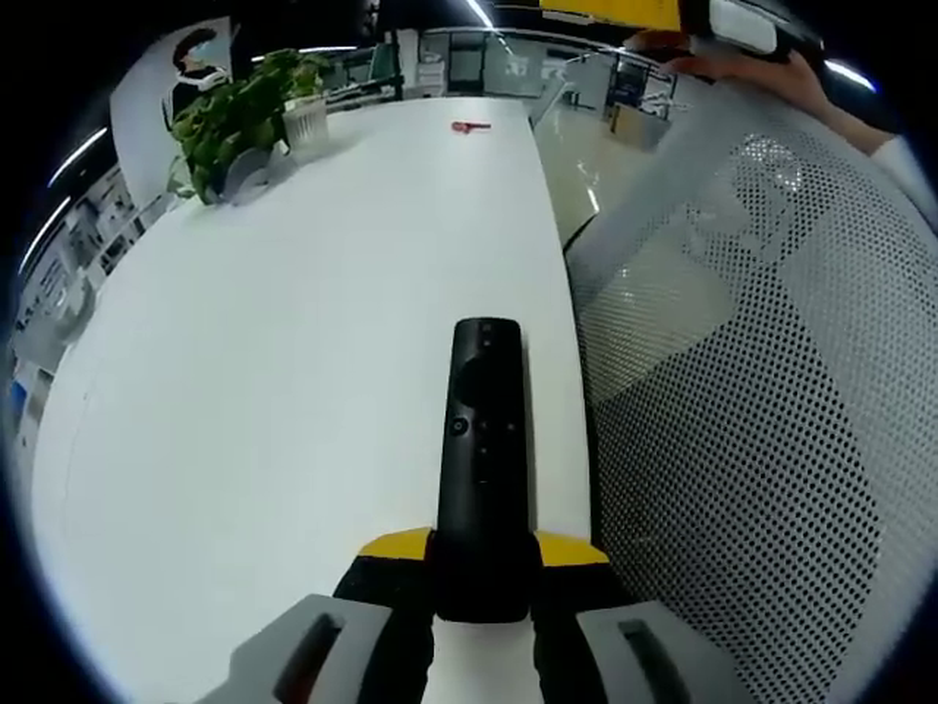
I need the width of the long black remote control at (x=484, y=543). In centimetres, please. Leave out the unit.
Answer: 3.6
